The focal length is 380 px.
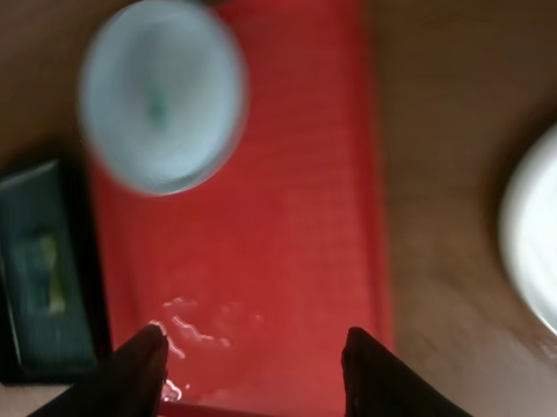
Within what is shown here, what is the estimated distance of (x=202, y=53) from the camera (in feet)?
1.208

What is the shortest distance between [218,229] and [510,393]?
27.8cm

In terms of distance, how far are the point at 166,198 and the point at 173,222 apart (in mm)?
27

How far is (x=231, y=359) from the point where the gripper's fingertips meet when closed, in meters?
0.314

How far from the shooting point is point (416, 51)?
12.18 inches

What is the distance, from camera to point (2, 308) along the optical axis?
48.4 cm

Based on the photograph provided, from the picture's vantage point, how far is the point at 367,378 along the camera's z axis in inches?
3.00

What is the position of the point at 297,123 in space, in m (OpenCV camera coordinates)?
(0.017, -0.077, 0.344)

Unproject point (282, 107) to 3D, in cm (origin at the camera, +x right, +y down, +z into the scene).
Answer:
(0.3, -9.4, 34.8)

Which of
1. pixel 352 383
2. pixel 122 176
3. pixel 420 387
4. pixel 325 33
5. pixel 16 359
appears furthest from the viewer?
pixel 16 359

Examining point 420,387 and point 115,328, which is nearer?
point 420,387

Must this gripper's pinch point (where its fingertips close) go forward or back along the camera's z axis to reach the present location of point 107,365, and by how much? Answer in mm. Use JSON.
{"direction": "back", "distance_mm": 26}

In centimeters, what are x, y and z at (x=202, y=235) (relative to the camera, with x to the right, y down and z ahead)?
(-7.9, 2.8, 38.5)

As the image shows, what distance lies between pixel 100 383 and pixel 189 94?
354 mm

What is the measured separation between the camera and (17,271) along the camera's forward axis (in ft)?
1.581

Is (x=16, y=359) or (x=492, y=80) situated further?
(x=16, y=359)

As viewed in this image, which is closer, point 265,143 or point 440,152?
point 440,152

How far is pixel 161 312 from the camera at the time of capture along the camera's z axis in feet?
1.339

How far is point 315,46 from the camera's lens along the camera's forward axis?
33.4cm

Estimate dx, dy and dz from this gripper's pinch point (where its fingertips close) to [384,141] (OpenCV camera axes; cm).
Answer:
(9.5, -9.0, 22.6)

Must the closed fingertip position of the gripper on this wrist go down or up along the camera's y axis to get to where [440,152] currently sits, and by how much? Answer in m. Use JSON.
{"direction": "up", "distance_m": 0.079}

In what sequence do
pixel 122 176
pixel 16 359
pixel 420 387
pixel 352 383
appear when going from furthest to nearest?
1. pixel 16 359
2. pixel 122 176
3. pixel 352 383
4. pixel 420 387

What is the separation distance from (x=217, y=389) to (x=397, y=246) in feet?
0.777

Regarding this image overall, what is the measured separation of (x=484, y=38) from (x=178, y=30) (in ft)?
0.903

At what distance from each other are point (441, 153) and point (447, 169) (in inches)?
0.54

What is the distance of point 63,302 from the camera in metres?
0.455

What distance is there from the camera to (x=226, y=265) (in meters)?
0.377
